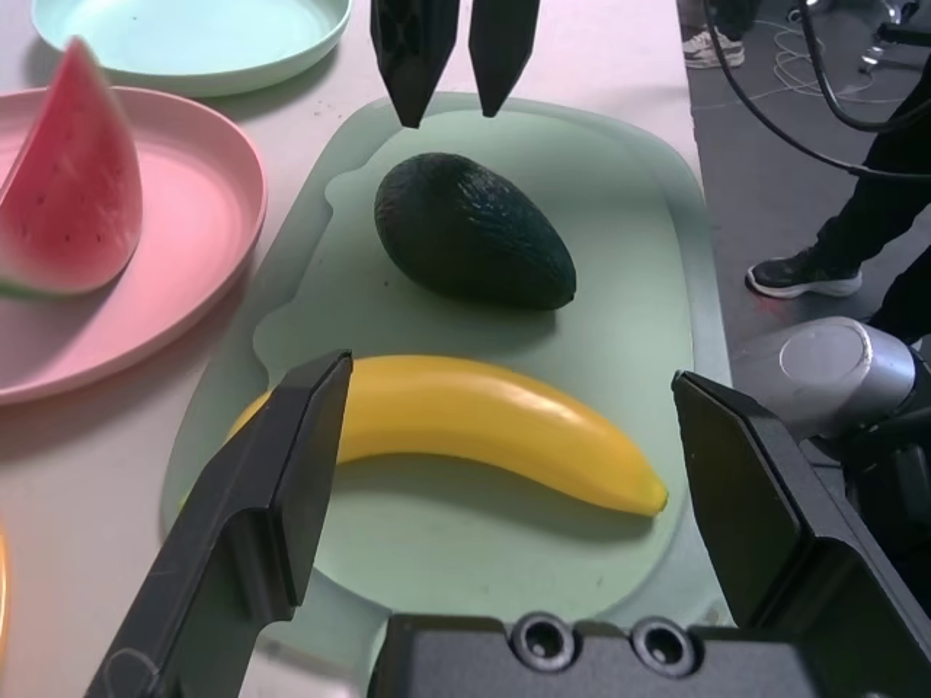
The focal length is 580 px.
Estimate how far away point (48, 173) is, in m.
0.195
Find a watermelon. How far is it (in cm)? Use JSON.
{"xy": [73, 188], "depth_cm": 20.6}
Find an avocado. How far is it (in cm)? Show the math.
Location: (467, 236)
Edge pixels: (449, 295), (506, 181)
Apparent size = sqrt((506 - 449)**2 + (295 - 181)**2) = 127 px
True size ~ 4.8 cm
Depth = focal length * true size / apparent size = 580 * 4.8 / 127 = 21.9 cm
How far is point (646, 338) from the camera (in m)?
0.236
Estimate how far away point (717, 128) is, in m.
1.652
